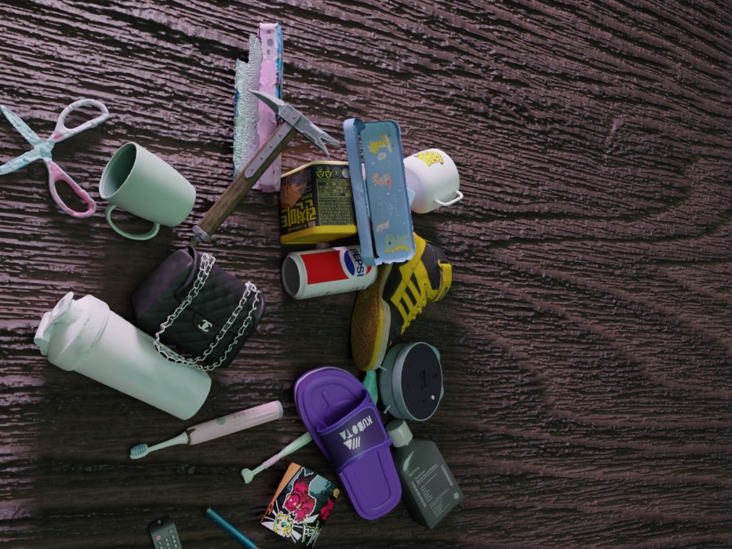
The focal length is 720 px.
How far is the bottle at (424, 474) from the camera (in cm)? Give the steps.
Edges: (390, 421), (444, 517)
True size across the line of sight ≈ 17.7 cm
Size in pixels = sqrt((444 - 390)^2 + (517 - 421)^2) = 110 px
Distance = focal length * true size / size in pixels = 720 * 17.7 / 110 = 115.9 cm
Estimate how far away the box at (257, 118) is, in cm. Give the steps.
Edges: (260, 23), (255, 188)
True size across the line of sight ≈ 23.7 cm
Size in pixels = sqrt((260 - 255)^2 + (188 - 23)^2) = 165 px
Distance = focal length * true size / size in pixels = 720 * 23.7 / 165 = 103.4 cm
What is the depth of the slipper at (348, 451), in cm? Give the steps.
Edges: (310, 370), (393, 508)
True size across the line of sight ≈ 23.7 cm
Size in pixels = sqrt((393 - 310)^2 + (508 - 370)^2) = 161 px
Distance = focal length * true size / size in pixels = 720 * 23.7 / 161 = 106.0 cm
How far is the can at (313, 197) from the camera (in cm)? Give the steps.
Edges: (317, 160), (317, 243)
True size across the line of sight ≈ 11.9 cm
Size in pixels = 243 - 160 = 83 px
Distance = focal length * true size / size in pixels = 720 * 11.9 / 83 = 103.2 cm
